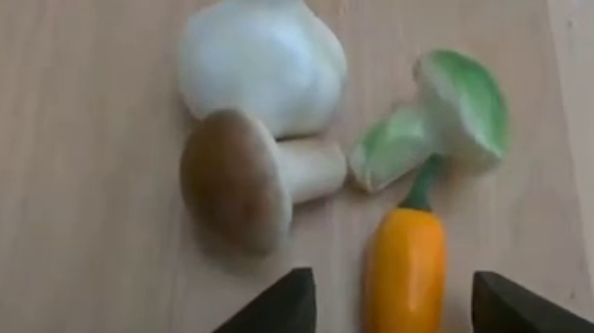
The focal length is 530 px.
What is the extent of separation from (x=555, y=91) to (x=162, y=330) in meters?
0.116

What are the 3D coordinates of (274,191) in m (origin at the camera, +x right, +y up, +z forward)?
(-0.004, -0.005, 0.094)

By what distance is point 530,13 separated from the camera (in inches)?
5.89

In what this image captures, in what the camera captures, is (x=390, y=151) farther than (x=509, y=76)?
No

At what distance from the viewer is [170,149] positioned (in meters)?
0.122

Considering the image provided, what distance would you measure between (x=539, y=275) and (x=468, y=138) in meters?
0.040

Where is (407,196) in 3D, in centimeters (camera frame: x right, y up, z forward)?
(2.5, -0.7, 11.6)

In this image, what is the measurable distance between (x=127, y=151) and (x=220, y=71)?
1.28 inches

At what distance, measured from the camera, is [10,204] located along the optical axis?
0.373 feet

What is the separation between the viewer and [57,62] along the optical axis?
0.129m

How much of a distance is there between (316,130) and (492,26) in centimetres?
6.9

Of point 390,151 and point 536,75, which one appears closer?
point 390,151

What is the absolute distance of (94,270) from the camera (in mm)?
109

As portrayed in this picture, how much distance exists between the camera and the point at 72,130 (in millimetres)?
122

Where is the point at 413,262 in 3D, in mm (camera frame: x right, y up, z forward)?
(23, -19, 100)

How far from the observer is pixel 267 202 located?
9.4cm

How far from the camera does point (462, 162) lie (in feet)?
0.358

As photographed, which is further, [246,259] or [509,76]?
[509,76]

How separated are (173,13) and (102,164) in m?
0.044

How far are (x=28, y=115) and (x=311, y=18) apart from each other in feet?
0.219

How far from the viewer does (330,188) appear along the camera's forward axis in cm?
11.4
